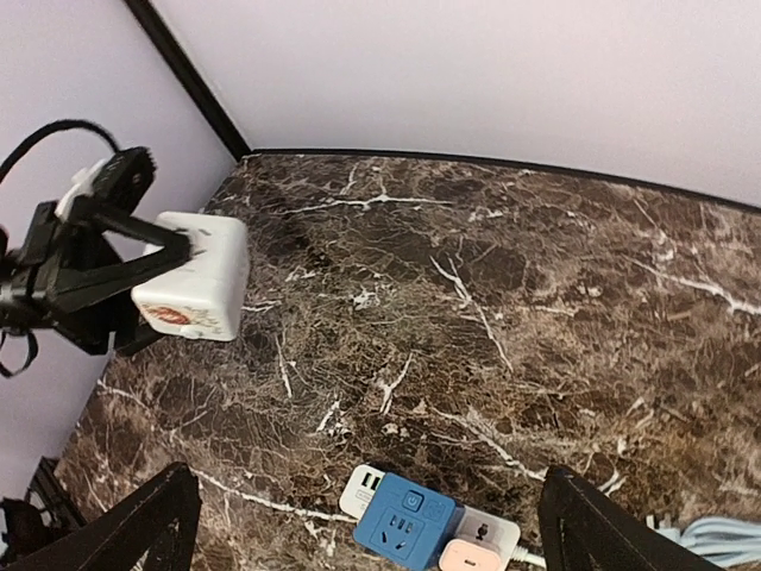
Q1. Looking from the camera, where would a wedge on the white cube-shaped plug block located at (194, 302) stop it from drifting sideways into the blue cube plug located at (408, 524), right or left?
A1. Right.

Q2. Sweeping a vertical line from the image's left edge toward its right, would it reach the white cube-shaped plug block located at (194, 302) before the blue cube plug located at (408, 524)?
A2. Yes.

